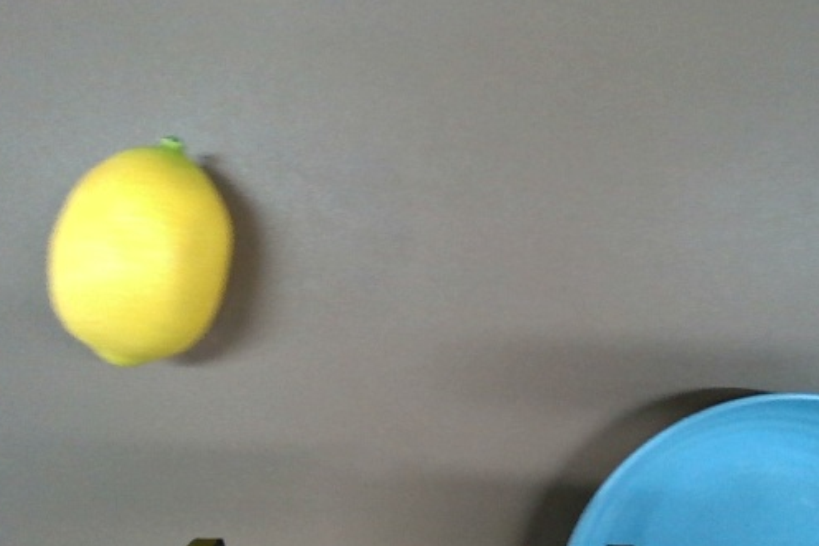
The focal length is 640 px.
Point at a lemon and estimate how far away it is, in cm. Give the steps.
Pixel: (141, 254)
Edge pixels: (110, 156), (169, 357)
Span in the image = √((169 - 110)² + (357 - 156)²) = 209 px
True span ≈ 7.7 cm
Distance = focal length × true span / span in the image = 640 × 7.7 / 209 = 23.6 cm
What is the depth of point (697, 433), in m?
0.285
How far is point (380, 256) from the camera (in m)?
0.289
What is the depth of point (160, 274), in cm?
22.6
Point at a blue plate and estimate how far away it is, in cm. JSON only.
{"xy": [798, 510], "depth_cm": 29.3}
